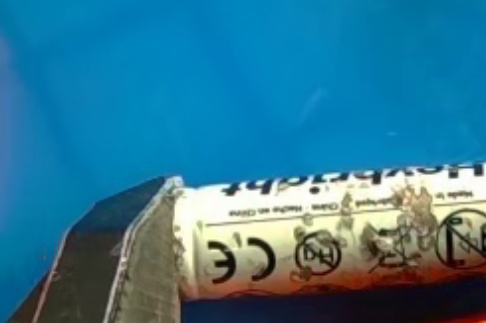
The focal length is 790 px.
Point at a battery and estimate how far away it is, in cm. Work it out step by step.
Location: (411, 222)
Edge pixels: (367, 172), (377, 284)
Span in the image = √((377 − 367)² + (284 − 172)²) = 112 px
Physical span ≈ 1.4 cm
Distance from the camera = focal length × physical span / span in the image = 790 × 1.4 / 112 = 9.9 cm
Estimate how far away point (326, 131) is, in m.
0.116
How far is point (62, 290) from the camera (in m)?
0.074
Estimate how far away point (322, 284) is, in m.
0.097
